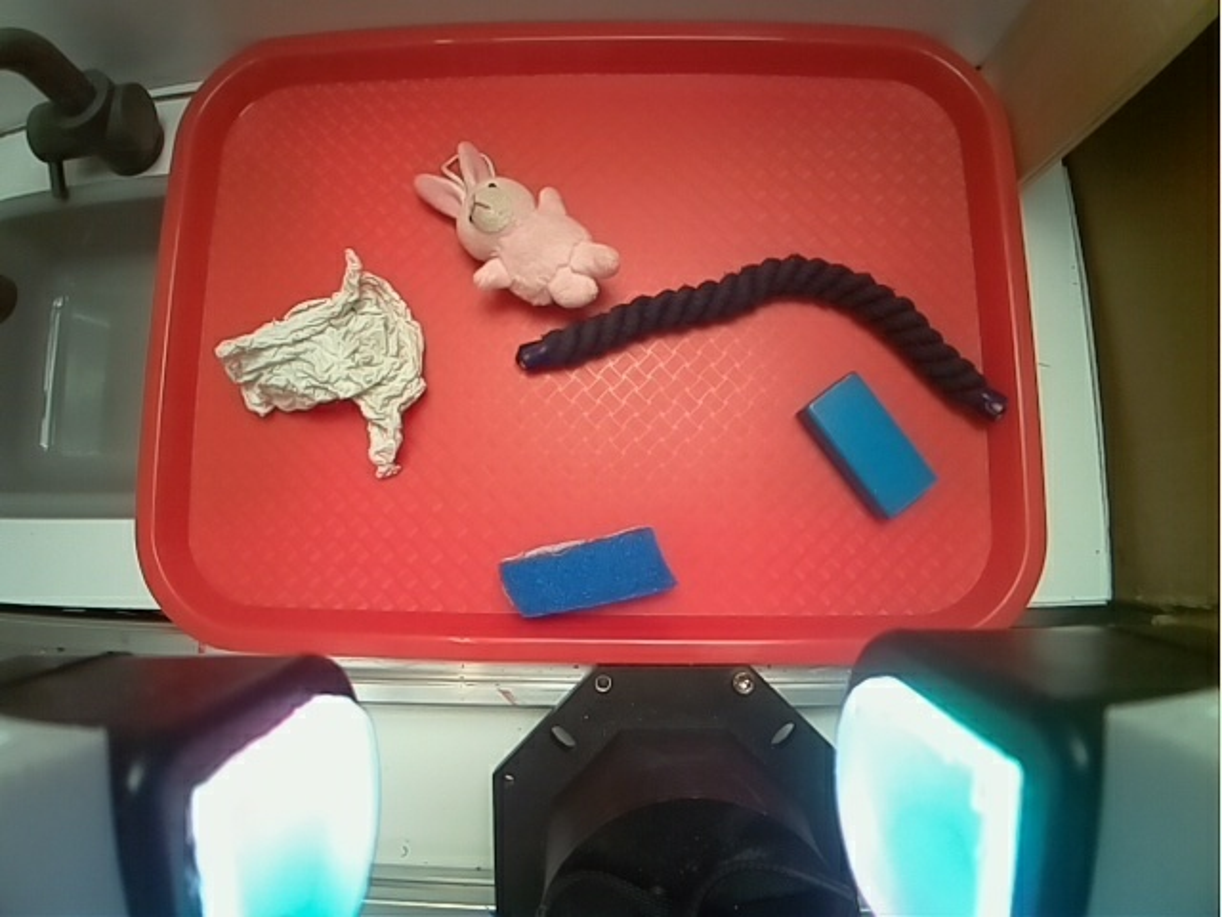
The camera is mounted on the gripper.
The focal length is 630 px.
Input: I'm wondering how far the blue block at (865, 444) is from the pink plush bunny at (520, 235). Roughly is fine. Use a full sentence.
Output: The direct distance between the pink plush bunny and the blue block works out to 20 cm.
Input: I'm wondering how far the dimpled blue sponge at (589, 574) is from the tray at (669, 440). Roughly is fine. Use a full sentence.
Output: The direct distance between the tray and the dimpled blue sponge works out to 8 cm.
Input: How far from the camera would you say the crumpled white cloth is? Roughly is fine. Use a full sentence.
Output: Along the camera's viewing axis, the crumpled white cloth is 32 cm out.
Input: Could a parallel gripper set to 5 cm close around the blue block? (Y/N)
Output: Y
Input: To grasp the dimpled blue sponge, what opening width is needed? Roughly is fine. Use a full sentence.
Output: The dimpled blue sponge is roughly 3 cm across.
